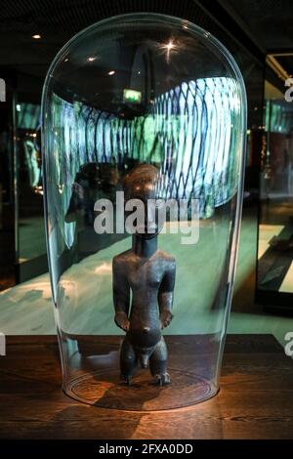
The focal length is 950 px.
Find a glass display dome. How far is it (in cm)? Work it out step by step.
Position in the image: (104, 192)
Edge pixels: (139, 409), (145, 14)
Size in the image = √((145 − 139)² + (409 − 14)²) = 395 px
Actual size ≈ 90.2 cm
Depth = focal length × actual size / size in the image = 950 × 90.2 / 395 = 216.9 cm
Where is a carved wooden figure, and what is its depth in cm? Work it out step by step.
Position in the image: (144, 287)
Edge pixels: (144, 164), (157, 383)
Size in the image = √((157 − 144)² + (383 − 164)²) = 219 px
Actual size ≈ 47.8 cm
Depth = focal length × actual size / size in the image = 950 × 47.8 / 219 = 207.4 cm
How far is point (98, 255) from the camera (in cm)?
233.7
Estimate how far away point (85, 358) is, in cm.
226.7
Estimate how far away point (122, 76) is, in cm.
218.4
